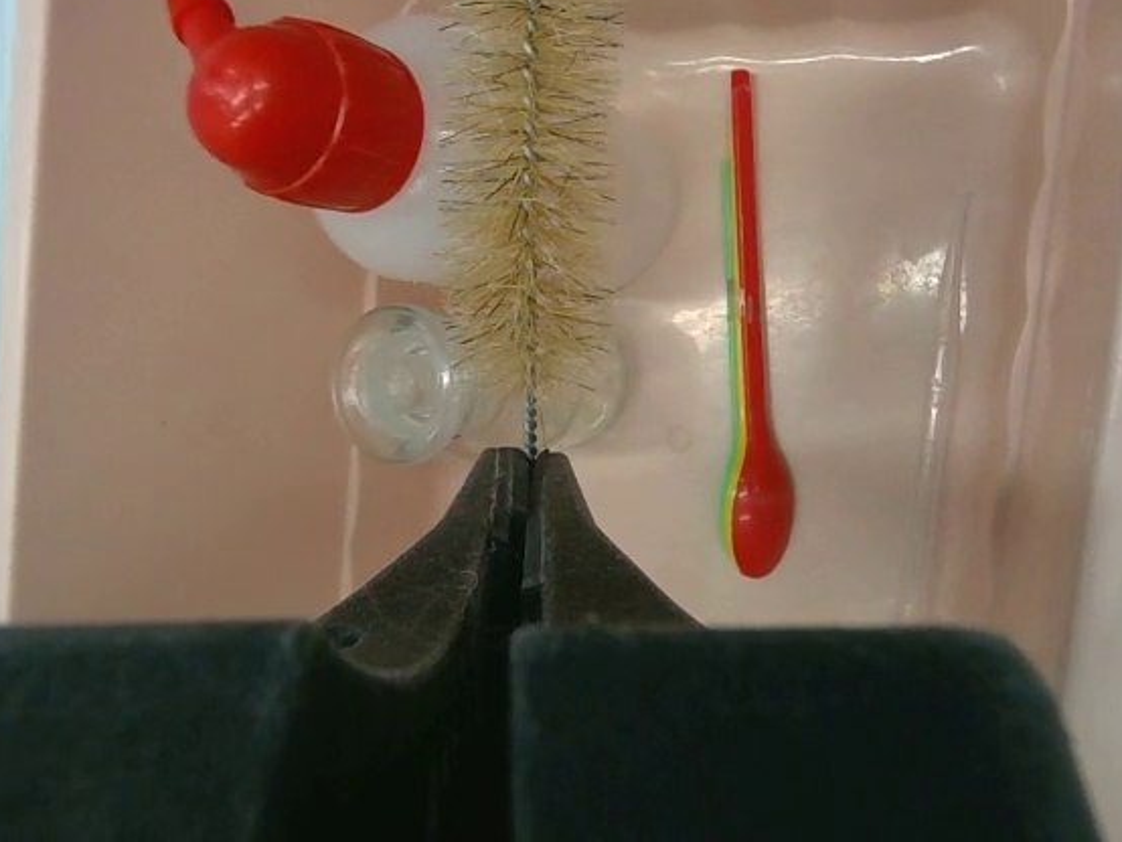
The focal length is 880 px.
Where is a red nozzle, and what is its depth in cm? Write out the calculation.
Position in the image: (304, 98)
Edges: (210, 153), (294, 19)
Size in pixels = √((294 − 210)² + (153 − 19)²) = 158 px
Real size ≈ 2.7 cm
Depth = focal length × real size ÷ size in pixels = 880 × 2.7 ÷ 158 = 15.0 cm
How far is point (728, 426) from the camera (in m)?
0.26
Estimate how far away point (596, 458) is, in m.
0.28
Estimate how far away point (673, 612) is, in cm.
8.0
